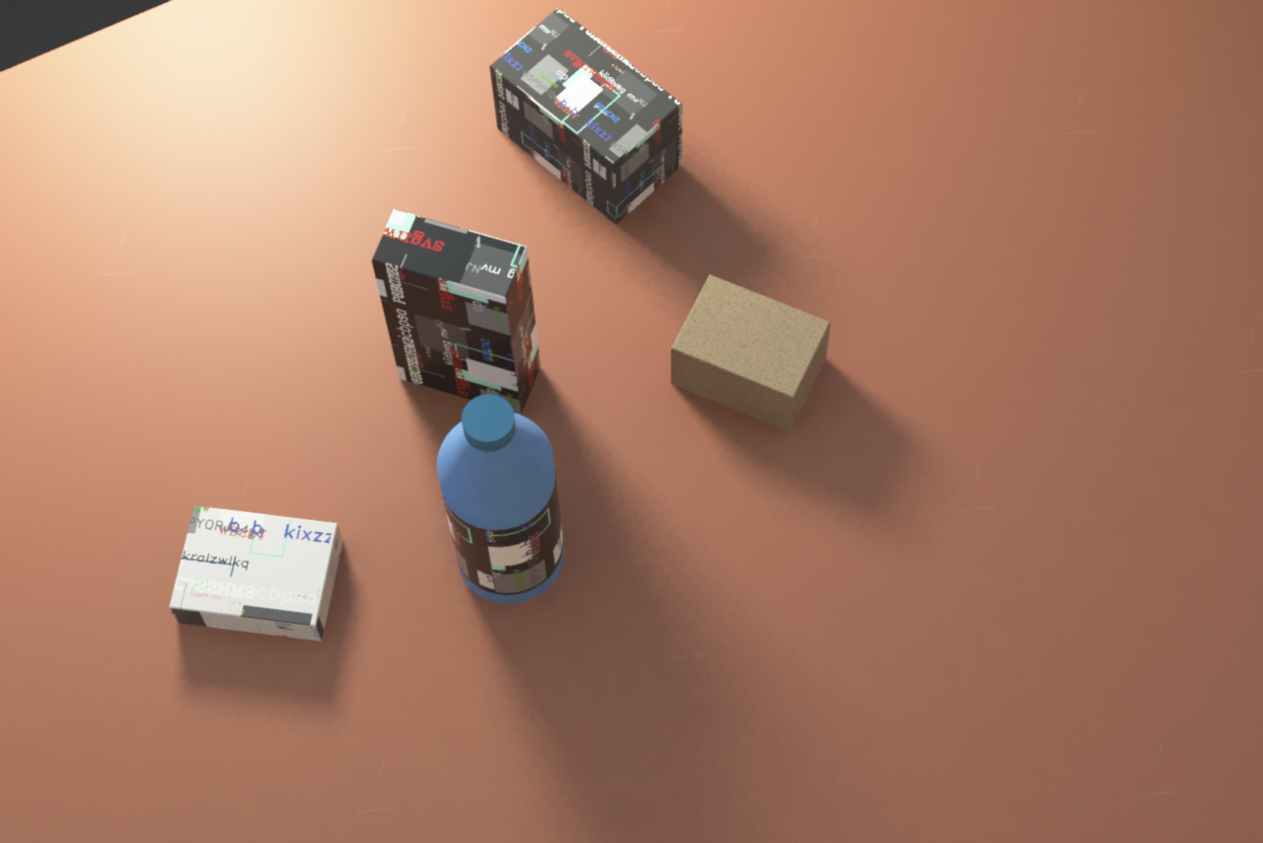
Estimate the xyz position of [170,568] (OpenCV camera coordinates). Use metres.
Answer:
(-0.297, 0.094, 1.471)

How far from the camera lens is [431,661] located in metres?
1.440

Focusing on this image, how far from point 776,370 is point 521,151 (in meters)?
0.269

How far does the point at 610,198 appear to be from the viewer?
5.097 ft

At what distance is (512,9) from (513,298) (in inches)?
13.72

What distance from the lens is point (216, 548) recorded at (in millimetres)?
1447

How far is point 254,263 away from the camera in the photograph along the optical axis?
1571 mm

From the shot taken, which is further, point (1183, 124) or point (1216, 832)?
point (1183, 124)

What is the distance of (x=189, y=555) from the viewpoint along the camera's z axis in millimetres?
1445

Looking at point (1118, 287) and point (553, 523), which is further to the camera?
point (1118, 287)

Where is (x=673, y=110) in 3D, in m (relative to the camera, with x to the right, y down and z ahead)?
(0.028, -0.208, 1.528)

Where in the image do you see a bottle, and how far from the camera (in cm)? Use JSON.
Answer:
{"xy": [501, 501], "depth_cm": 132.8}

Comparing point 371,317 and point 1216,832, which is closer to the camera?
point 1216,832

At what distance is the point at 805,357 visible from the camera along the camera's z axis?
4.834 ft

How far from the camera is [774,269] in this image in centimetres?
156.1

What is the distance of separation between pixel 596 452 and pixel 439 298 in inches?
6.58

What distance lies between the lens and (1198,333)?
1534mm

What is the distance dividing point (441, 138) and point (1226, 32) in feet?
1.862
